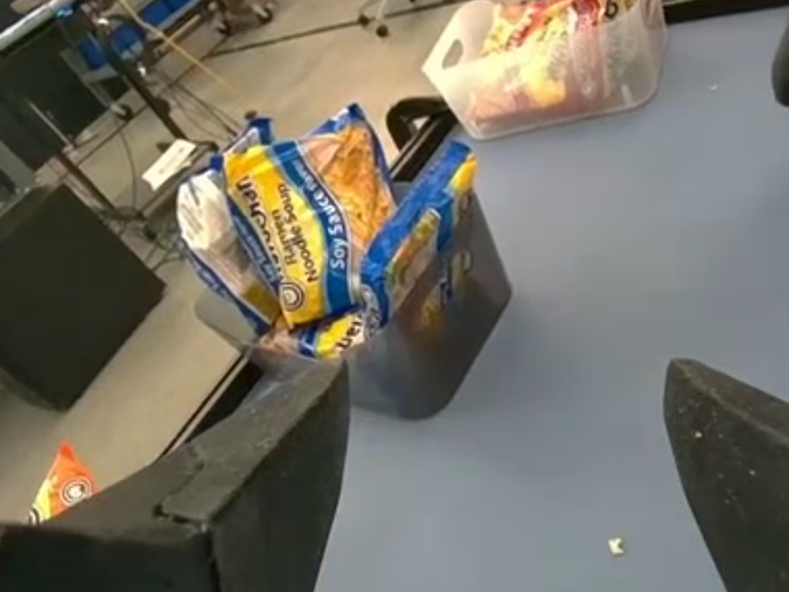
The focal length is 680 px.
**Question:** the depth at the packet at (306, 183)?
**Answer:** It's about 45.2 centimetres away.

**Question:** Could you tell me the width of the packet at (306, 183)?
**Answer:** I'd estimate 10.4 centimetres.

